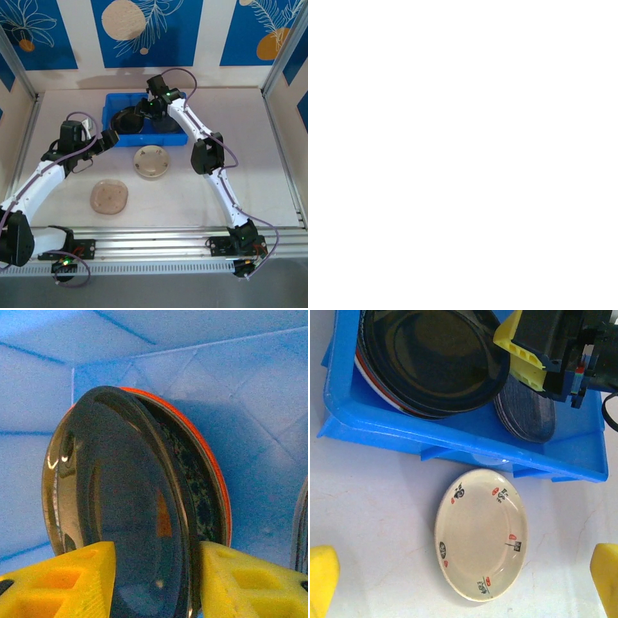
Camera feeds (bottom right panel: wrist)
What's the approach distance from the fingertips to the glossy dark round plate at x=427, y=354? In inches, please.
around 8 in
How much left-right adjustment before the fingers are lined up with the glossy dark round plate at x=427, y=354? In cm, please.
3 cm left
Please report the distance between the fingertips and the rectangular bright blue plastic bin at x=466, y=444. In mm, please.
around 107 mm
